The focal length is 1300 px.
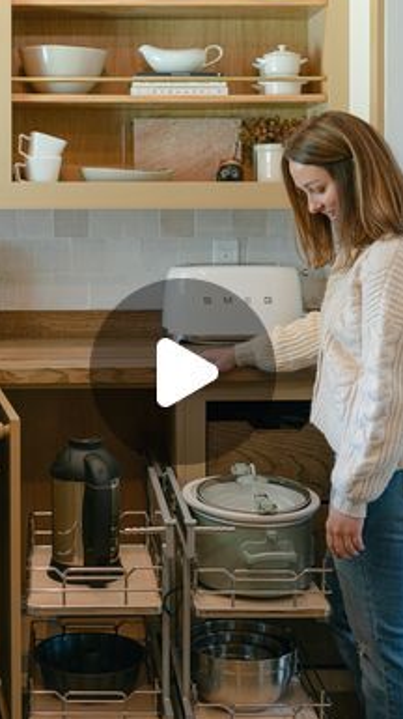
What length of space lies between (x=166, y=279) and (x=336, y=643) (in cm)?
103

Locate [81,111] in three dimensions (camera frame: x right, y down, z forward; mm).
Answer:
(-343, -706, 3705)

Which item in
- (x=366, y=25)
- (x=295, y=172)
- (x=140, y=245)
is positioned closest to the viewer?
(x=295, y=172)

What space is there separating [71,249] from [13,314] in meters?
0.25

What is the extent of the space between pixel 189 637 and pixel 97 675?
28cm

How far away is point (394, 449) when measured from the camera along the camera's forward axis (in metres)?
2.38

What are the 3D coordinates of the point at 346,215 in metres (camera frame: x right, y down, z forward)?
(0.28, -0.28, 2.52)

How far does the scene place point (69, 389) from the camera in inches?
139

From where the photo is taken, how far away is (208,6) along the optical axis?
3.42m

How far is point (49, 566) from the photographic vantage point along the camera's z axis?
2.95 m

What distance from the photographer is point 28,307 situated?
3.76 meters

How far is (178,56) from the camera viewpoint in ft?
11.4

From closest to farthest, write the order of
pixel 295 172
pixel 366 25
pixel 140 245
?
pixel 295 172
pixel 366 25
pixel 140 245

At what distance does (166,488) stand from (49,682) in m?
0.56

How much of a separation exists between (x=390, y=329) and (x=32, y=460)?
5.02 feet

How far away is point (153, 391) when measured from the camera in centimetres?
344

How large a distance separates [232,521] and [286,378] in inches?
17.5

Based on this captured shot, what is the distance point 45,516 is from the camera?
3.38 metres

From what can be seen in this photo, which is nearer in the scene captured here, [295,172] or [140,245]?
[295,172]

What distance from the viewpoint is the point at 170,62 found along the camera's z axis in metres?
3.47

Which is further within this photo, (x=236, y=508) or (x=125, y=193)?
(x=125, y=193)

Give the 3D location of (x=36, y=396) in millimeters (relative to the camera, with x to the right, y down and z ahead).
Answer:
(-456, 103, 3589)
